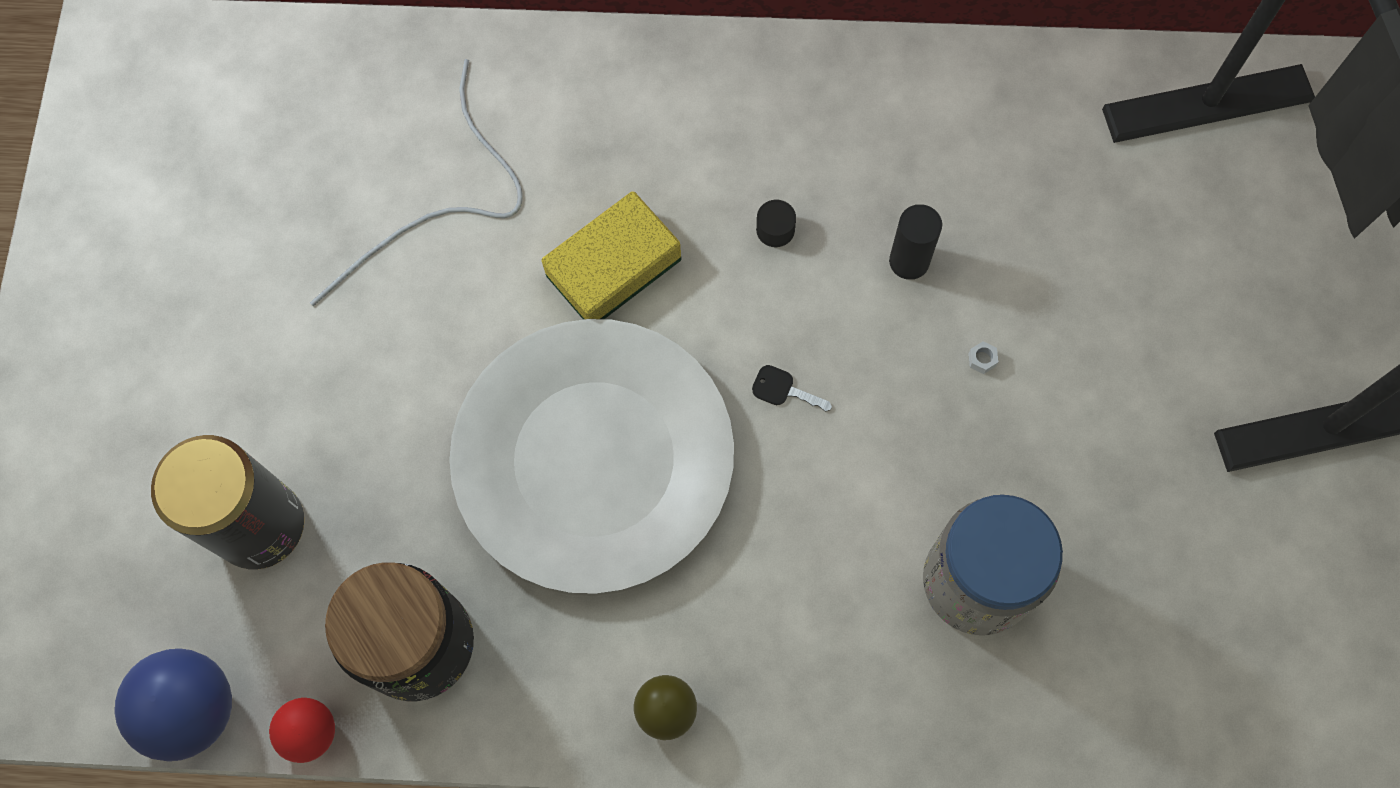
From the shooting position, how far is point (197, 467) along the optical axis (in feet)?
2.974

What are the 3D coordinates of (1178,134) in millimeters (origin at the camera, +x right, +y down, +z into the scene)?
(372, -202, 1101)

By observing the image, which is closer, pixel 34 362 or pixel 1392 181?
pixel 1392 181

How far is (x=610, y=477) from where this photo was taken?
102.1 cm

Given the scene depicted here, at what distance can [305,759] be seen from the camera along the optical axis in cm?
94.0

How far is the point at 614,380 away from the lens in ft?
3.420

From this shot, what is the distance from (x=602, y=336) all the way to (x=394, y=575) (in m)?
0.244

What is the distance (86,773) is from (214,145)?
996mm

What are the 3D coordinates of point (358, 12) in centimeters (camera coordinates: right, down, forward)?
(-27.7, -31.0, 115.0)

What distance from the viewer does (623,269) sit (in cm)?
104.1

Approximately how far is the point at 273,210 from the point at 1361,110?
771mm

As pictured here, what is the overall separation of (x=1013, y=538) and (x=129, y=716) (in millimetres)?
577

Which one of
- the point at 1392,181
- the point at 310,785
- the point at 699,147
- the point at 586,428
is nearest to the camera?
the point at 1392,181

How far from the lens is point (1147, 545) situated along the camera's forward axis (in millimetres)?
1002

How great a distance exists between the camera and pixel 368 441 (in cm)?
103.7

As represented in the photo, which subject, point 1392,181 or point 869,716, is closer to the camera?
point 1392,181

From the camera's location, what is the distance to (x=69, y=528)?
3.351 ft
